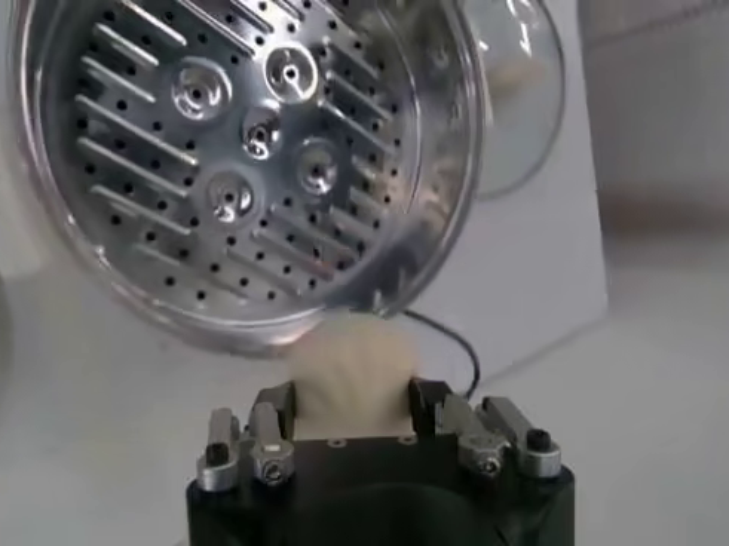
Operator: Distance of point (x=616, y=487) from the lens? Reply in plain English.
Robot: From where the picture was taken, point (x=616, y=487) is about 44.7 centimetres away.
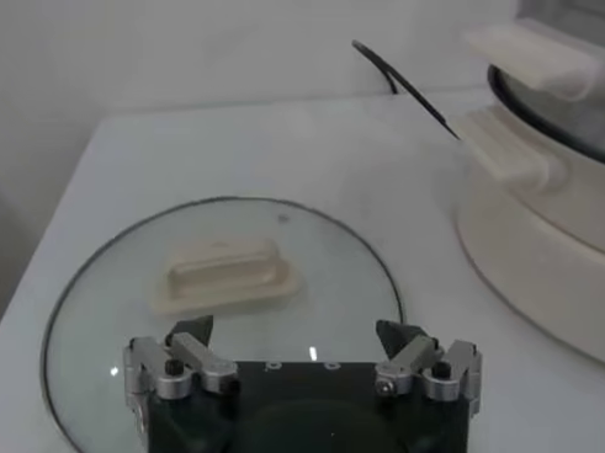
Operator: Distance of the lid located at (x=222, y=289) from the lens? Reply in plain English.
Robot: From where the picture was taken, the lid located at (x=222, y=289) is about 29.4 centimetres away.
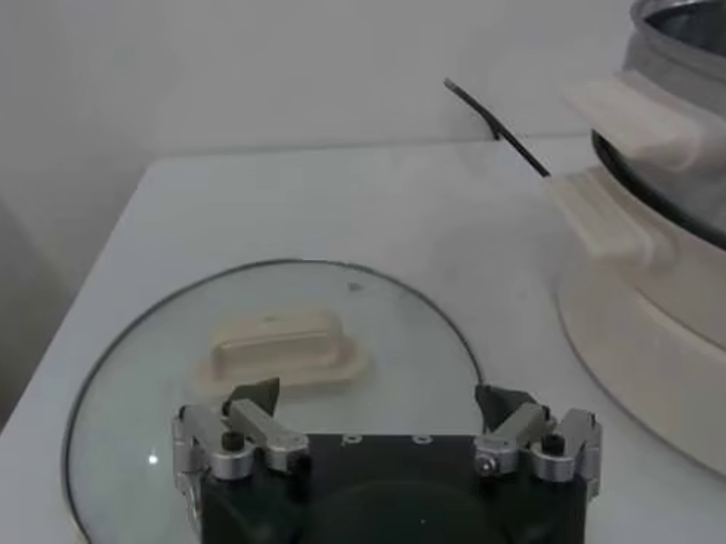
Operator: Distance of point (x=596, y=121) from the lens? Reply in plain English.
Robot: From where the picture was taken, point (x=596, y=121) is about 23.8 centimetres away.
